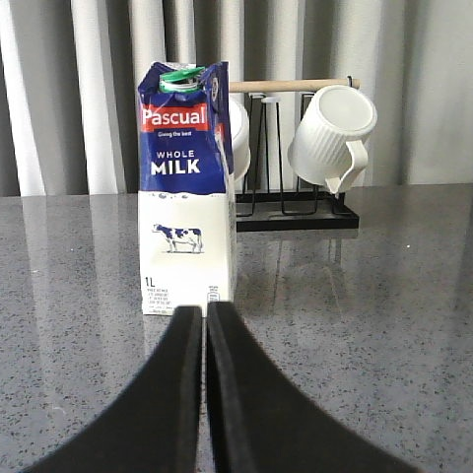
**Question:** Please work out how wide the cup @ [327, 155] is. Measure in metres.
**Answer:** about 0.084 m

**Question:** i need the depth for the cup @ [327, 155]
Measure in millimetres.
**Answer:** about 553 mm

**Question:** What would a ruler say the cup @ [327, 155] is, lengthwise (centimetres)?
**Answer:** about 11.9 cm

